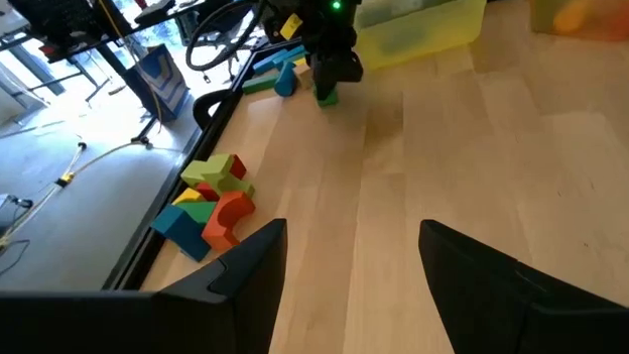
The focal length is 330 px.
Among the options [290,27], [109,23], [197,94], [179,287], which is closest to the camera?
[179,287]

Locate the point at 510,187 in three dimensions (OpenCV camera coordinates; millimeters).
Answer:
(175, 9, 289)

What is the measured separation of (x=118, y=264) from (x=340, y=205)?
1838 millimetres

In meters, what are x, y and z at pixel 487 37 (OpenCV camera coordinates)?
(0.245, -0.197, 0.460)

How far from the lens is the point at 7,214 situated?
245.6 centimetres

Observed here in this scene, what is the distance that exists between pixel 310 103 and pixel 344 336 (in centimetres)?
34.7

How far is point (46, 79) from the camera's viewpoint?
3.610m

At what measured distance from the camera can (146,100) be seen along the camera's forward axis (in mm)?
2709

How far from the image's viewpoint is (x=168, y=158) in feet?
7.784

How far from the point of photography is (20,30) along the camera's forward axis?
10.707 ft

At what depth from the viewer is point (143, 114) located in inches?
120.72

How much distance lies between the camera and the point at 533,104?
1.133ft

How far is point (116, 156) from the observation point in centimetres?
267.3

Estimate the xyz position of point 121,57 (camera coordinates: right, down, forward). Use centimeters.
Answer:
(-151.9, -93.6, 255.7)

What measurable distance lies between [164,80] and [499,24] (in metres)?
2.838

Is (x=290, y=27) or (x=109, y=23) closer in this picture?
(x=290, y=27)

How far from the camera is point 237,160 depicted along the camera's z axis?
1.385 feet

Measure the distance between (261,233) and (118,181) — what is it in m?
2.707

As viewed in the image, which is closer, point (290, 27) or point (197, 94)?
point (290, 27)

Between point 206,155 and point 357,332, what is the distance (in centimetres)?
34.9

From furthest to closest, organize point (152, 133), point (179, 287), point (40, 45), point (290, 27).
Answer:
point (152, 133), point (40, 45), point (290, 27), point (179, 287)

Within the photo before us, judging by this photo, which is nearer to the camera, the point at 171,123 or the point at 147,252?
the point at 147,252

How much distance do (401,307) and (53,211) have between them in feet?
9.631
